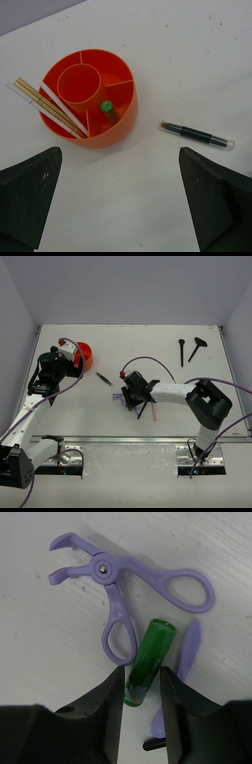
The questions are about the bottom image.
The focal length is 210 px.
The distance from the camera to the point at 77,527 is 5.5 inches.
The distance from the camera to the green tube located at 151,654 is 5.2 inches.
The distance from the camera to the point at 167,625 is 5.4 inches.
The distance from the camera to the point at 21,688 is 7.9 inches.
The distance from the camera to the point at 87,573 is 5.0 inches.
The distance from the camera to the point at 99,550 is 4.9 inches.
